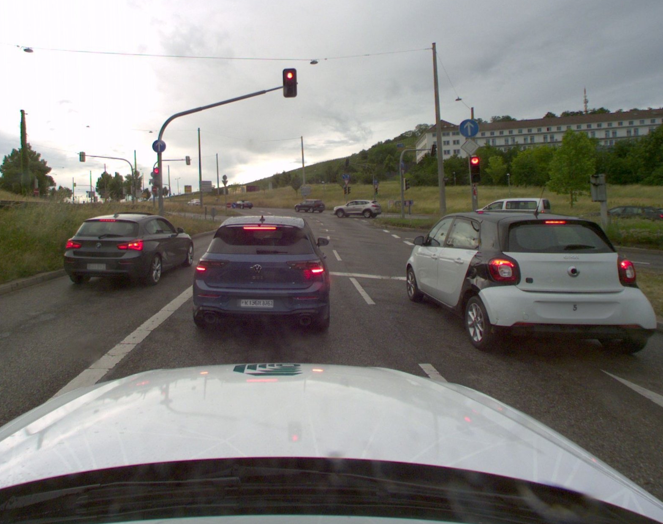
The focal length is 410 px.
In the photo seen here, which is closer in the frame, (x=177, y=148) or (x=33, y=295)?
(x=33, y=295)

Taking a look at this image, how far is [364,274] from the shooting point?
10.2 meters

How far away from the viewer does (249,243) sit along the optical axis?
4848 millimetres

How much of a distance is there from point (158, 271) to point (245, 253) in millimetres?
4381

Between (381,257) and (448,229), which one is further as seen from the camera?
(381,257)

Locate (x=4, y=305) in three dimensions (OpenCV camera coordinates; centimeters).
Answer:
(-522, 73, 588)

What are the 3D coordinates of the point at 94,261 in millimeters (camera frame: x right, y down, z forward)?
(-4439, 23, 7079)

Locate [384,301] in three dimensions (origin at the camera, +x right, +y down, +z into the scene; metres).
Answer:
(0.79, 0.61, 7.19)

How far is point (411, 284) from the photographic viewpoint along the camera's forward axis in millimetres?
7494

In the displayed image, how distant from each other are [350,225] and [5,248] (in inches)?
923

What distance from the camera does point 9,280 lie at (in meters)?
7.00

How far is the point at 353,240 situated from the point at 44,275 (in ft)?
44.3

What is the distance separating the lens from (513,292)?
4.70 metres

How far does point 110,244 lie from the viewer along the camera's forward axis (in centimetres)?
711

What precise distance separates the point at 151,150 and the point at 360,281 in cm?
1226

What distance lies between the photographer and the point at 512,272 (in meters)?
4.64

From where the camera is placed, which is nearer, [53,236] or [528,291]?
[528,291]

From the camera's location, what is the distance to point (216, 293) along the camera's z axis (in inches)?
175

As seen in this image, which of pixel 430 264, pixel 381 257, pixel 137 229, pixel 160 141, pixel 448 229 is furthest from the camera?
pixel 160 141

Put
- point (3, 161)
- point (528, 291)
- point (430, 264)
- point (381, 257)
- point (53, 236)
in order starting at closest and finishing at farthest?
point (528, 291), point (430, 264), point (53, 236), point (381, 257), point (3, 161)

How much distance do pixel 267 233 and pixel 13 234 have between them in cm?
721

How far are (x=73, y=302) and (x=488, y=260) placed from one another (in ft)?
20.3

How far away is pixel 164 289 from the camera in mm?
7511
